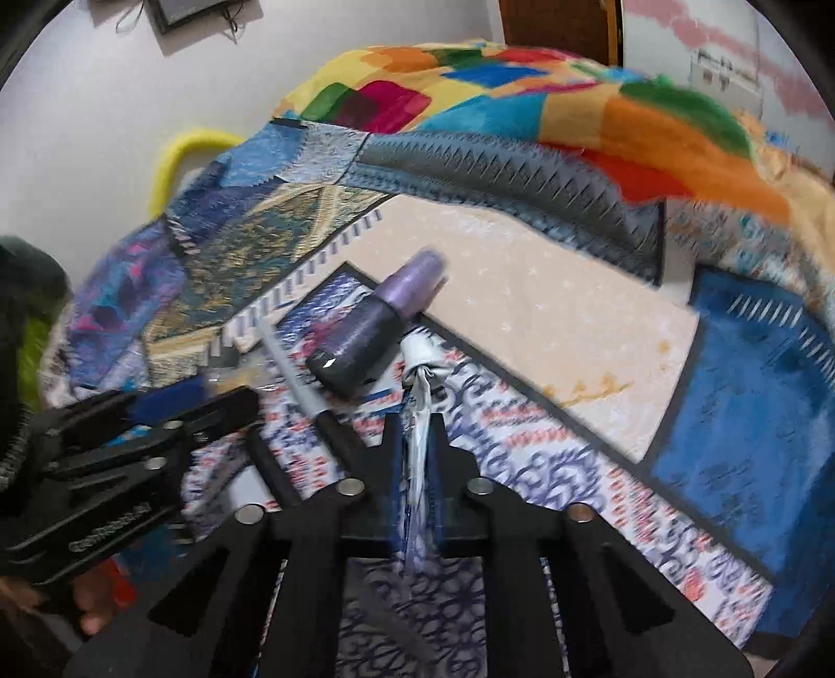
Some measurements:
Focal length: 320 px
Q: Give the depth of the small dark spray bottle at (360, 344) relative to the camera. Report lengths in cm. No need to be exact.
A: Depth: 13 centimeters.
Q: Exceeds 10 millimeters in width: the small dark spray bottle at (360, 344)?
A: yes
